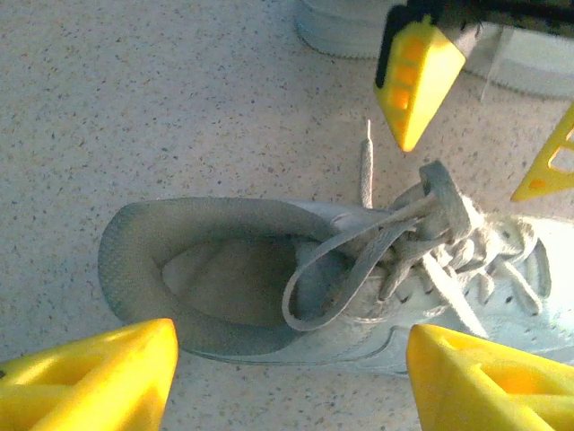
left or right to line up w/ the white sneaker located at [529, 310]?
right

Along the approach axis only, how far from the fingertips to the white sneaker located at [529, 310], in millimeters? Leave out the unit.
61

